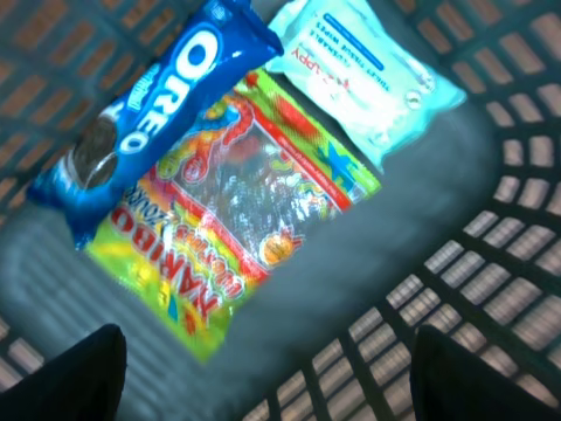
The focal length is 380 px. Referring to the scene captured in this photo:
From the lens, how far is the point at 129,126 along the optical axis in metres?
0.230

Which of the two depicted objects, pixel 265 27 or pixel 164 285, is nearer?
pixel 265 27

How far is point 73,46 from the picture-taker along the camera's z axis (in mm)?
184

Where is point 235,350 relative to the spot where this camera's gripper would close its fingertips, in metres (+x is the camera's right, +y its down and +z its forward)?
(-0.029, 0.073, 0.193)

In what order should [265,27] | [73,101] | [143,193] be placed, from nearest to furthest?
[73,101] < [265,27] < [143,193]

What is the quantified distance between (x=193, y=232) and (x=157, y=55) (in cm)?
12.0

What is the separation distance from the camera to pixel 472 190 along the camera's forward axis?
0.277 m

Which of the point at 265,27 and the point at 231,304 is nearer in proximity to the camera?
the point at 265,27

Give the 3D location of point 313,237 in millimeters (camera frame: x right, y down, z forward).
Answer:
(24, 20, 278)

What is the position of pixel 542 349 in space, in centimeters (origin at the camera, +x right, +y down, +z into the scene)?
(11.7, 6.2, 17.2)

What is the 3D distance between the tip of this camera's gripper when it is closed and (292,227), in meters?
0.176

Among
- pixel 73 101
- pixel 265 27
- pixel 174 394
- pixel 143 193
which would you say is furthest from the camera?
pixel 174 394

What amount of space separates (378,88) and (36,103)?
0.195 metres

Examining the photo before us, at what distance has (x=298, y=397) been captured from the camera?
26.2cm

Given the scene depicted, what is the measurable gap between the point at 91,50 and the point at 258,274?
6.77 inches

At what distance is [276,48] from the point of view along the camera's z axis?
0.779ft

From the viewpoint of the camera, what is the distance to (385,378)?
0.226m

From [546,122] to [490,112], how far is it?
0.041 meters

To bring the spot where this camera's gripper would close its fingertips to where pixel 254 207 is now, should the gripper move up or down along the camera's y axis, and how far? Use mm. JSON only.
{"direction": "up", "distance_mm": 36}

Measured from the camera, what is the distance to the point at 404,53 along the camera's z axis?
0.239 meters

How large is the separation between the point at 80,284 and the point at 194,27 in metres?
0.198

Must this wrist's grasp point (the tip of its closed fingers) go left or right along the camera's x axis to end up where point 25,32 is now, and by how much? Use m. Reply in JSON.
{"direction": "left", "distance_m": 0.105}

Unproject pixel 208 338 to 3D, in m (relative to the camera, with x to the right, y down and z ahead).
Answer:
(-0.053, 0.094, 0.276)

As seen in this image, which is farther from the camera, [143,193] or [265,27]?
[143,193]

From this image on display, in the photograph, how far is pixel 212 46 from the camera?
8.90 inches

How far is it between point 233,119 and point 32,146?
12.4cm

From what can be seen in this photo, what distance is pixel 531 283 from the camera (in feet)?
0.662
